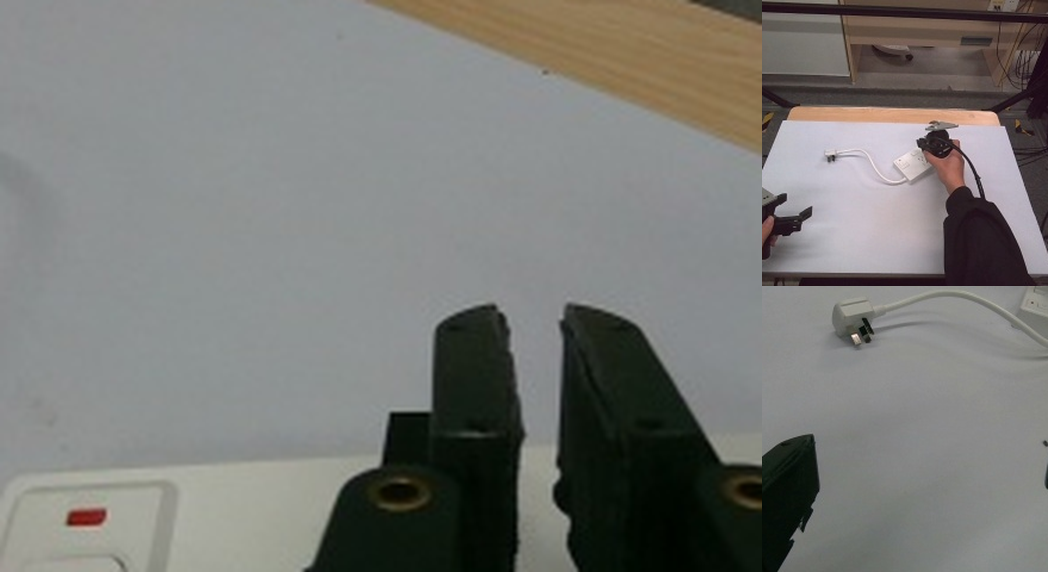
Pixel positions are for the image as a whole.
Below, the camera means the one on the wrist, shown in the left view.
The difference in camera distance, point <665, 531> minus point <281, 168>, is -16.1 centimeters.
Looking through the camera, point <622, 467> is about 7.1 centimeters away.
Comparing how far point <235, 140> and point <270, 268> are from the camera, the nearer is point <270, 268>.
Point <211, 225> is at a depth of 21.9 centimeters.
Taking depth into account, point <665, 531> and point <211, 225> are 17.0 centimeters apart.
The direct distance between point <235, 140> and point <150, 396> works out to 9.1 centimeters.
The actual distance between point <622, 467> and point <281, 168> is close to 17.6 centimeters.
